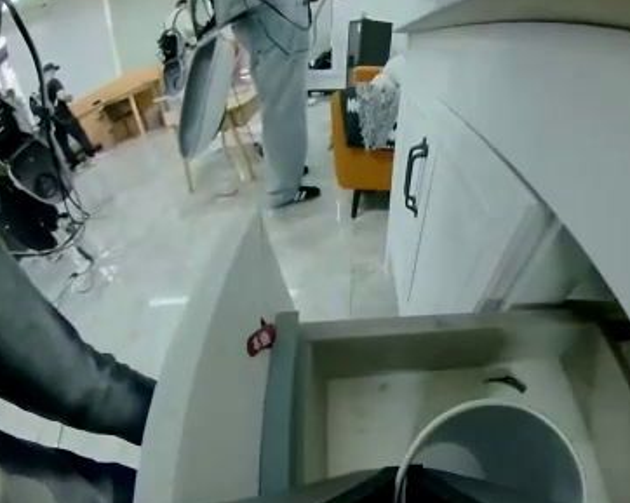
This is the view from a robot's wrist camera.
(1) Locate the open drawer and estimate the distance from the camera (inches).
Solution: 371,397, 7 in
